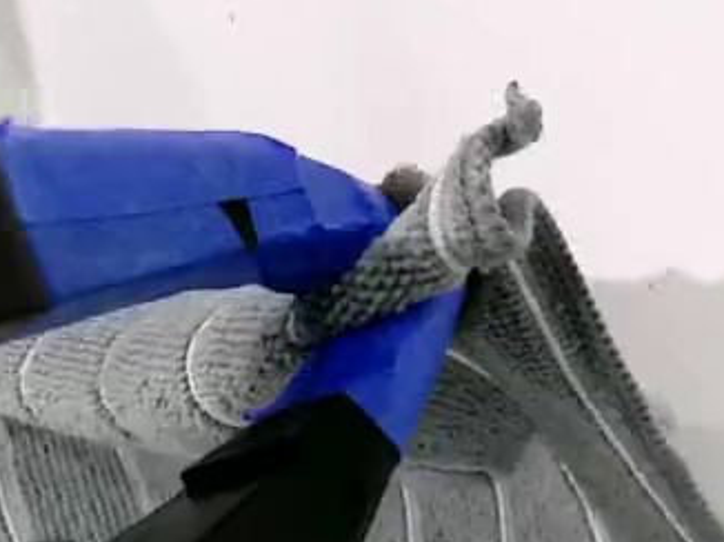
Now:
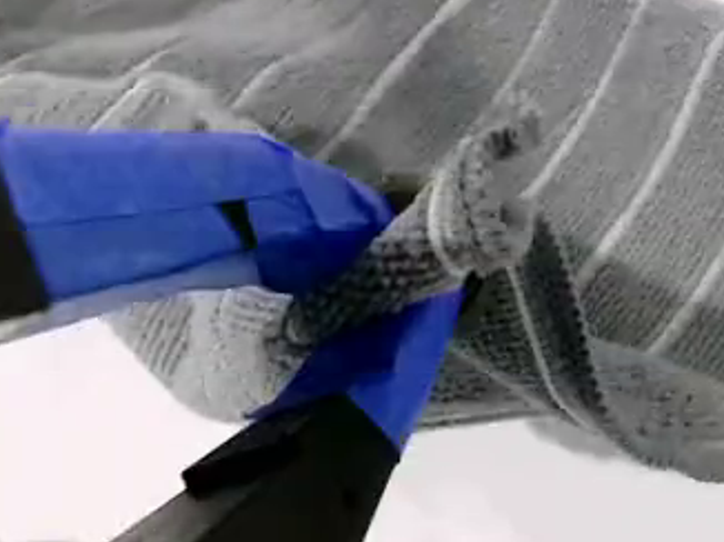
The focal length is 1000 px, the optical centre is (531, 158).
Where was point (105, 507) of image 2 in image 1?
out of view
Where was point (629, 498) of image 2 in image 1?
out of view
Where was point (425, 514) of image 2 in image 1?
out of view
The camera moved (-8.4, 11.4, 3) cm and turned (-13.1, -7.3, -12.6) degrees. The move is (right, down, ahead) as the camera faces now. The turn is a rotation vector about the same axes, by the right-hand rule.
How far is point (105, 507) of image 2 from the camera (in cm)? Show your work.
Same point in image 1: out of view, so can't triangulate
Estimated depth ≈ 50.6 cm
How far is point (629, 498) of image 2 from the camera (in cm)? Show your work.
Same point in image 1: out of view, so can't triangulate
Estimated depth ≈ 27.0 cm
